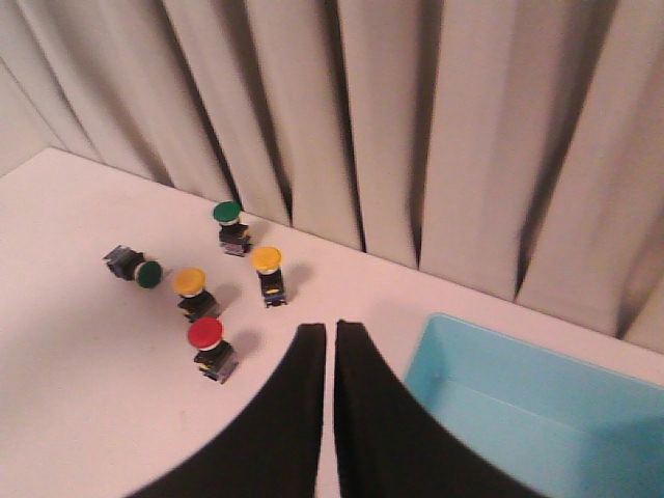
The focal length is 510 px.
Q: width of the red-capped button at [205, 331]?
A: Around 36 mm
